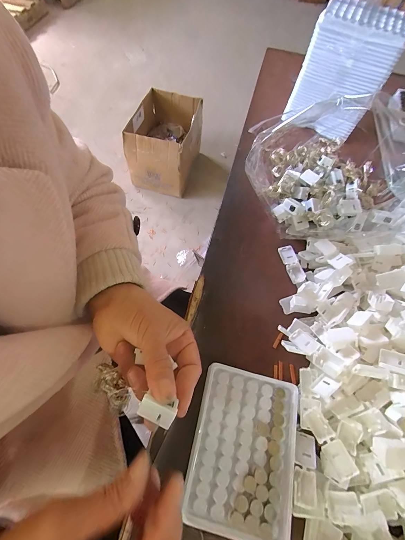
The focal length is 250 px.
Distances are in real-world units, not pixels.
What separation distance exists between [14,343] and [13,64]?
0.197 meters

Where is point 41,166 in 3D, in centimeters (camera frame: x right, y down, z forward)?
(-12.7, -8.1, 18.9)

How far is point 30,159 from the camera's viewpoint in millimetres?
183

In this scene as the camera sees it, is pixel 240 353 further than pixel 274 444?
Yes

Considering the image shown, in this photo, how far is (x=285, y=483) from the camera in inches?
9.52

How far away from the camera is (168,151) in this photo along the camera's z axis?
1051 mm

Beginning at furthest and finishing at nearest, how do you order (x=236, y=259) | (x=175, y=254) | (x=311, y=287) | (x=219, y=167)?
(x=219, y=167)
(x=175, y=254)
(x=236, y=259)
(x=311, y=287)

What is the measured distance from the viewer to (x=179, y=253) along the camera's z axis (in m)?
1.158

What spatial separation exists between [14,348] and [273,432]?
0.241 meters

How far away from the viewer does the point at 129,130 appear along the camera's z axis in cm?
104.2

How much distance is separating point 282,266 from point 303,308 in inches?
2.61

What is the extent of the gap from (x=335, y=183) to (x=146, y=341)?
330 millimetres

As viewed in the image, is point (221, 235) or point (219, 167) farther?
point (219, 167)

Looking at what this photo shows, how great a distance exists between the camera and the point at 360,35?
34.8 centimetres

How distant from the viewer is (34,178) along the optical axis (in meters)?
0.185

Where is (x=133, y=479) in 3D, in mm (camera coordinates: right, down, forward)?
(-43, 130, 163)

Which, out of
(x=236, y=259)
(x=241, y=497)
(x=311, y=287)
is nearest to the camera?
(x=241, y=497)

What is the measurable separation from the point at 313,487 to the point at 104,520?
0.185 metres

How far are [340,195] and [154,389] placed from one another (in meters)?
0.332

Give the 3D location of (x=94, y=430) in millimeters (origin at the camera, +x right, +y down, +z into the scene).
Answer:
(-131, 194, 313)

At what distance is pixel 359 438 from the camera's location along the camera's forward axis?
0.242m

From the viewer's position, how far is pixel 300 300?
0.306 meters

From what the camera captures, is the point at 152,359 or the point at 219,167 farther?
the point at 219,167
